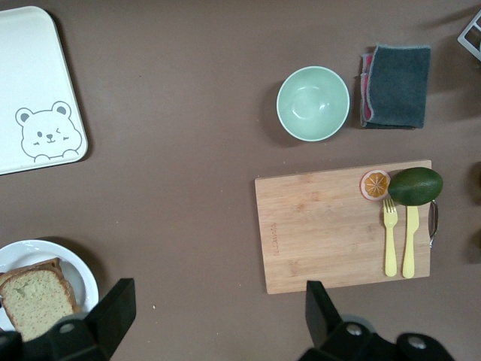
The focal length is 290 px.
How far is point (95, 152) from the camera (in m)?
0.55
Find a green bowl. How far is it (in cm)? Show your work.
Location: (312, 103)
Opposite edges: (313, 66), (313, 141)
Apparent size = 141 − 66 = 75 px
True size ≈ 12.2 cm
Depth = focal length × true size ÷ apparent size = 290 × 12.2 ÷ 75 = 47.2 cm
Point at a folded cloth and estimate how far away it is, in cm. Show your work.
Location: (396, 85)
Opposite edges: (360, 85), (426, 87)
Apparent size = √((426 − 360)² + (87 − 85)²) = 66 px
True size ≈ 11.5 cm
Depth = focal length × true size ÷ apparent size = 290 × 11.5 ÷ 66 = 50.5 cm
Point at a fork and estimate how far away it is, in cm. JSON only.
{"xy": [390, 237], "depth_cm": 55.6}
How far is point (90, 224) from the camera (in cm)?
57.4
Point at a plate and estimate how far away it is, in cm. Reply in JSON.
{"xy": [81, 274], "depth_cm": 56.9}
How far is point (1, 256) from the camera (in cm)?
55.4
